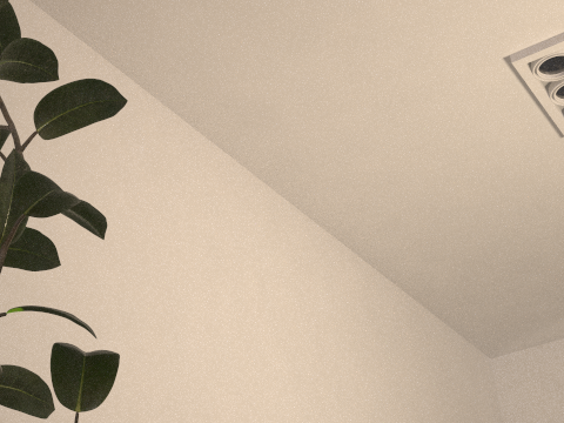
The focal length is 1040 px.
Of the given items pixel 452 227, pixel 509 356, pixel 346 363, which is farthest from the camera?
pixel 509 356

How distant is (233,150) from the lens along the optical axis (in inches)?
169

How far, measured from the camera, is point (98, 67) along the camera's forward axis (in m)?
3.67

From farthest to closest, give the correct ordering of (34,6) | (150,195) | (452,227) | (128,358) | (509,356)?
(509,356)
(452,227)
(150,195)
(34,6)
(128,358)

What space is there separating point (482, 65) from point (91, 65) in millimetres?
1452

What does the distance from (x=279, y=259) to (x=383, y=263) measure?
3.31 feet

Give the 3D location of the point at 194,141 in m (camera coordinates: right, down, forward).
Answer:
(-0.35, -0.28, 4.10)

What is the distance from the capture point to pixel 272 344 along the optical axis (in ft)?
13.4

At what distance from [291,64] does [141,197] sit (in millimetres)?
754

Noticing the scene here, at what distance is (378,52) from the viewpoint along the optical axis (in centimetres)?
383

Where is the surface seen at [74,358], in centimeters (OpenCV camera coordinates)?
(-40, 28, 199)

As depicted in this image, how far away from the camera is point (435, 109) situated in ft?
13.7

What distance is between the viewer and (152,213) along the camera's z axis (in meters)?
3.66

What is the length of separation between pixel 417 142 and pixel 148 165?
47.8 inches

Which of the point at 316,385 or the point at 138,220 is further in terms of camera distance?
the point at 316,385

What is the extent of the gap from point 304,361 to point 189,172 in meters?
0.94

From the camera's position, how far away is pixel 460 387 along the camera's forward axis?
19.0 ft

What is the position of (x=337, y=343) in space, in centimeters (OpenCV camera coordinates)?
(25, 59, 462)

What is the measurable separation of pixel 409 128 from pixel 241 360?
1.19 m

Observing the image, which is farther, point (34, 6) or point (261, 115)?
point (261, 115)

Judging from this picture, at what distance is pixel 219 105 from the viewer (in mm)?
4023

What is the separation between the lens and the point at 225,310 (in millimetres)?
3863

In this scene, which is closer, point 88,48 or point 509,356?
point 88,48
